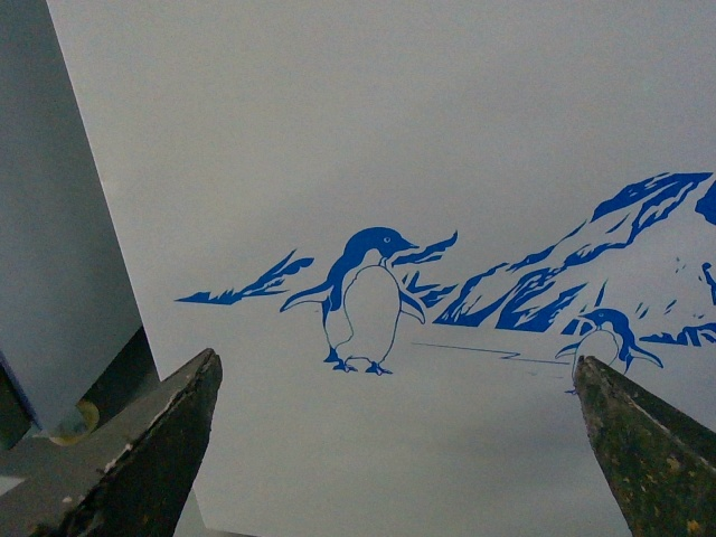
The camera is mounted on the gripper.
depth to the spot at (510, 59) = 8.9 inches
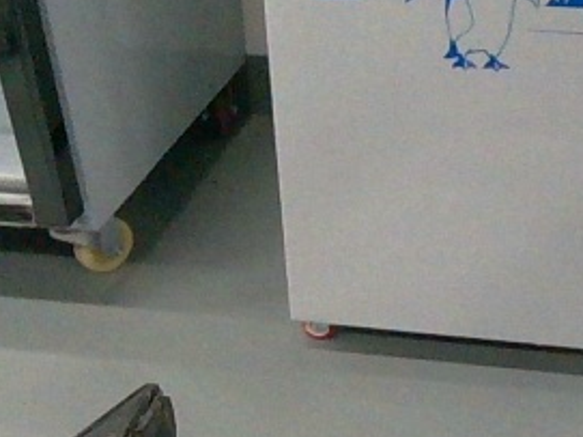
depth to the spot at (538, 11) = 25.5 inches
